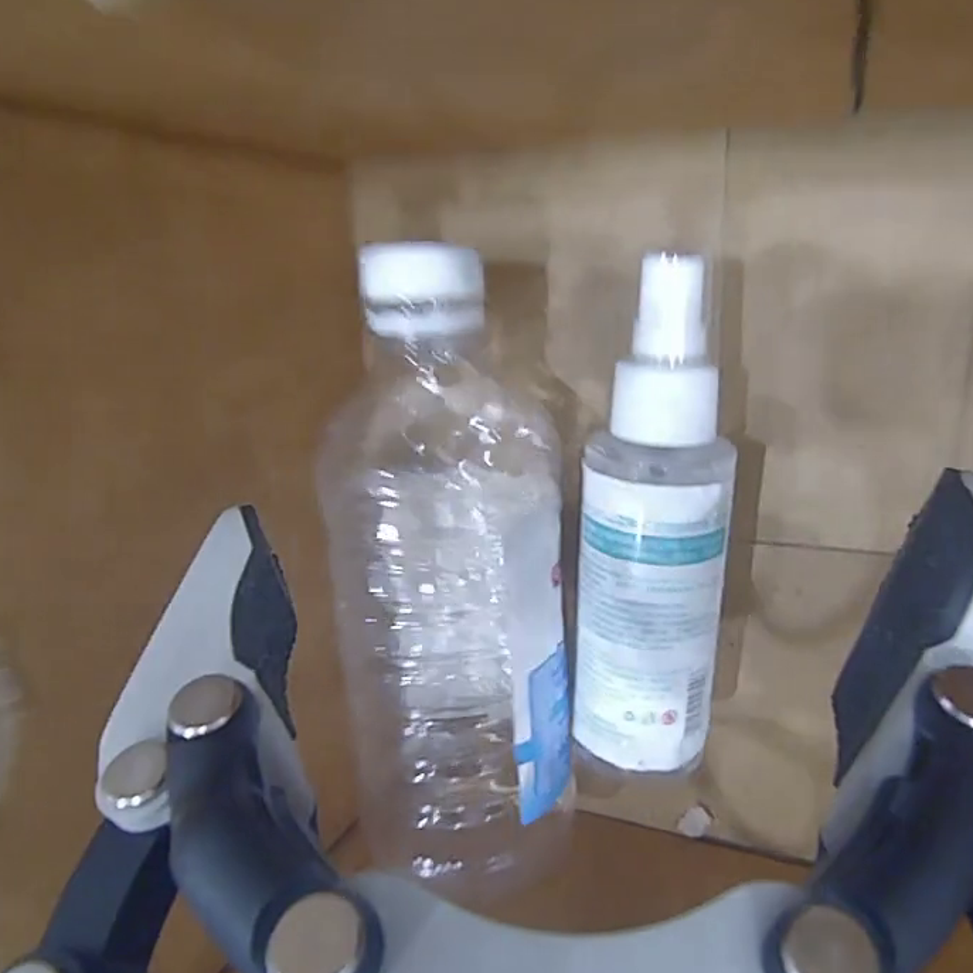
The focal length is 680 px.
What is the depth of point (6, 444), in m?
0.13
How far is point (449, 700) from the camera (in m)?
0.18
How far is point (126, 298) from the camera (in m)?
0.14
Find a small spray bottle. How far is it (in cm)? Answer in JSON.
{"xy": [662, 468], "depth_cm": 15.7}
